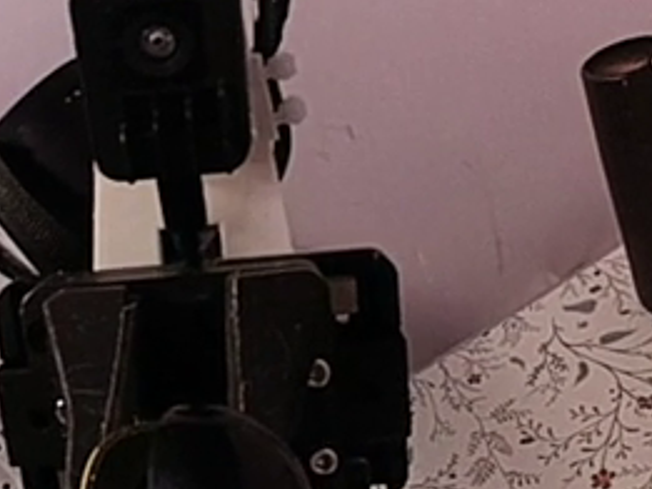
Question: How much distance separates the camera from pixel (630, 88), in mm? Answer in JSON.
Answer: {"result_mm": 550}

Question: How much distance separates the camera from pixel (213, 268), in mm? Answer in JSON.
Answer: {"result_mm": 195}

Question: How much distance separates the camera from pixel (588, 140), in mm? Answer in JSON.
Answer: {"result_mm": 811}

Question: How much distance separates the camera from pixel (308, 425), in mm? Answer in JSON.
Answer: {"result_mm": 183}

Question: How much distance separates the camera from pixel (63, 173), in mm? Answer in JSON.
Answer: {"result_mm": 263}

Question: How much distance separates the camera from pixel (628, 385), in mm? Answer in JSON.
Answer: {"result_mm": 605}

